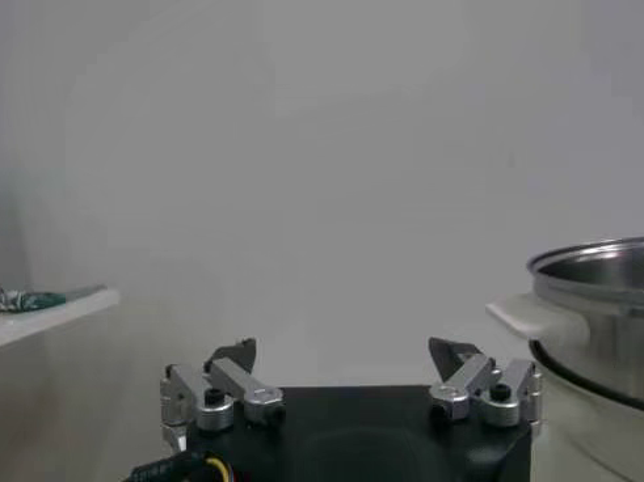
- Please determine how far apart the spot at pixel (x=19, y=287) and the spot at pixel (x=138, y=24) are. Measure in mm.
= 492
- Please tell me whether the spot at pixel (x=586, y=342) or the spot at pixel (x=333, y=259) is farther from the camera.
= spot at pixel (x=333, y=259)
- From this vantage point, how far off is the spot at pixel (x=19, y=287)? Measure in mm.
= 746
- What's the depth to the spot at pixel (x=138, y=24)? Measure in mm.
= 675
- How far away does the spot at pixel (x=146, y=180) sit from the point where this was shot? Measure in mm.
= 698
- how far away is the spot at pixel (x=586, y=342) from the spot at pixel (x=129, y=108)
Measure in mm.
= 694
